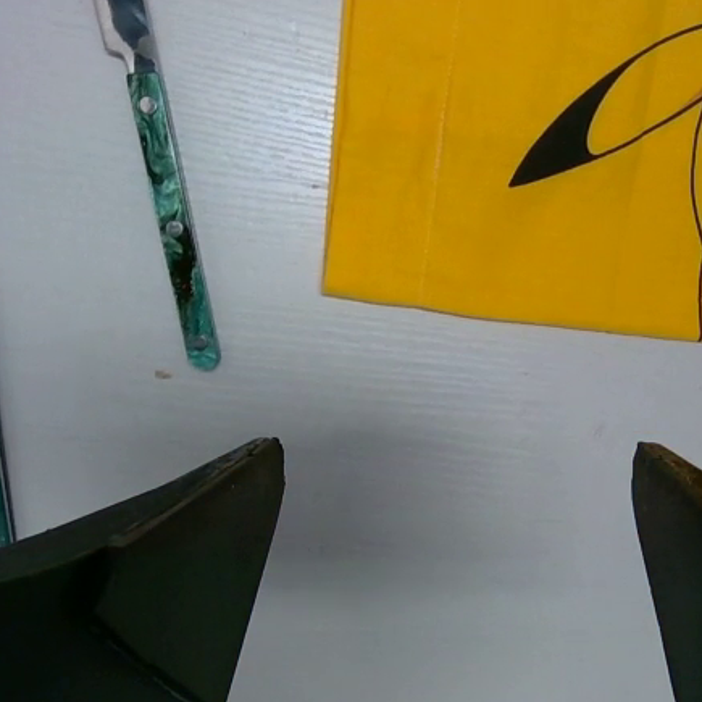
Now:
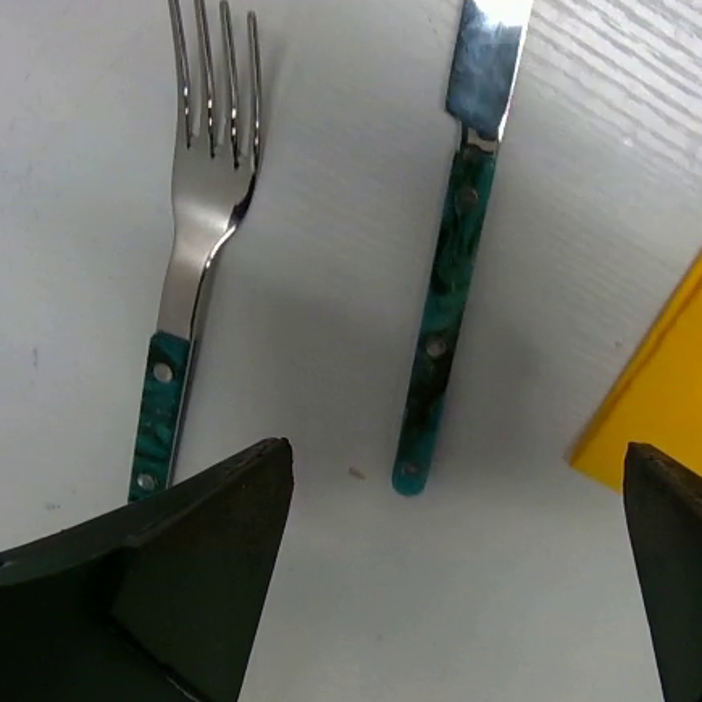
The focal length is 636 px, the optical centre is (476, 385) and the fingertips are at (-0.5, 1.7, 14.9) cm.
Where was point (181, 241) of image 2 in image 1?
out of view
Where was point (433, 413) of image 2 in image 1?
[195, 284]
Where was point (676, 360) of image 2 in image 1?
[358, 176]
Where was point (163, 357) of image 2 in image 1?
out of view
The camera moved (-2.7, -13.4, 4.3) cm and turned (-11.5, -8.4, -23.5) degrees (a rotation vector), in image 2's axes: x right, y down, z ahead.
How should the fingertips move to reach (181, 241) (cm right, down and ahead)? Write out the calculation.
Same point in image 1: out of view, so can't triangulate
Depth by eye: about 19.3 cm
Right of the camera = (x - centre x) * depth / focal length = (181 - 476) * 19.3 / 636 = -9.0 cm
Down from the camera = (y - centre y) * depth / focal length = (241 - 385) * 19.3 / 636 = -4.4 cm
Offset = (right, down, depth) - fingertips = (-9.0, -4.4, 19.3) - (-0.5, 1.7, 14.9) = (-8.5, -6.1, 4.4) cm
Between the fingers? no
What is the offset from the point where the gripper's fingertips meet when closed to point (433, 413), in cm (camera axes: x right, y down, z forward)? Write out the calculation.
Same point in image 1: (195, 284)
Lens distortion: small
Without the rotation = (195, 284) rotated by (11.5, 8.4, 23.5) degrees = (373, 69)
Parallax in y = 69 - 413 = -344 px
Pixels from centre = 69 - 385 = -316 px
Depth = (focal length * move down - pixels from centre * move ahead) / parallax = (636 * (-13.4) - (-316) * 4.3) / (-344) = (-8522.4 - (-1358.8)) / (-344) = -7163.6 / (-344) = 20.8 cm
Right of the camera = (x - centre x) * depth / focal length = (433 - 476) * 20.8 / 636 = -1.4 cm
Down from the camera = (y - centre y) * depth / focal length = (413 - 385) * 20.8 / 636 = 0.9 cm
Offset = (right, down, depth) - fingertips = (-1.4, 0.9, 20.8) - (-0.5, 1.7, 14.9) = (-0.9, -0.8, 5.9) cm
Between the fingers? no
